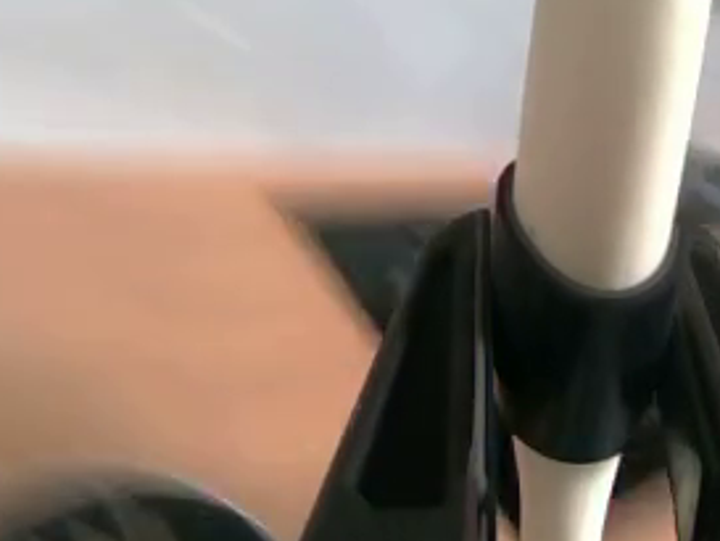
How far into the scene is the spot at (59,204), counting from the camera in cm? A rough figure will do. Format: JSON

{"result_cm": 75}

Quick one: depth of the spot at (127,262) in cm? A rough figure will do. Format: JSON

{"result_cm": 67}

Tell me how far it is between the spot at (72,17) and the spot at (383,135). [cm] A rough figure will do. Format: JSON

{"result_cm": 39}

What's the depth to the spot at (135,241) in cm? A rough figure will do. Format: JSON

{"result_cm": 69}

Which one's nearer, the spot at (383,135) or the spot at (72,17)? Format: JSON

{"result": "spot at (72,17)"}

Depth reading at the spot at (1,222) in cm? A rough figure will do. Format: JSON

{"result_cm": 71}

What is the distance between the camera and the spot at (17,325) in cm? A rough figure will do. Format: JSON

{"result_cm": 65}

